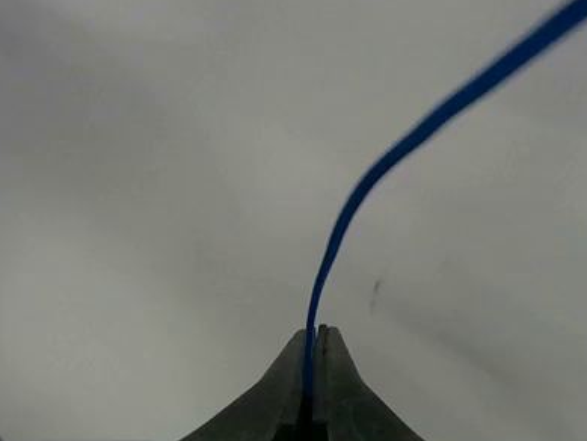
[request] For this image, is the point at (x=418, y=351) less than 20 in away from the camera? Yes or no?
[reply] Yes.
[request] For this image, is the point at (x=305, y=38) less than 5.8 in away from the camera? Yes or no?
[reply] No.
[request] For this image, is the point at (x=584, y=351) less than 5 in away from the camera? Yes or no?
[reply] No.
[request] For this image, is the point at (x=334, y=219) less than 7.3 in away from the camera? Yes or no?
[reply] No.
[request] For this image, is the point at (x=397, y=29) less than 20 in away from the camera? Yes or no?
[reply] Yes.
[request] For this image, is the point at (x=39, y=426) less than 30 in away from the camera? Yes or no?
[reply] Yes.
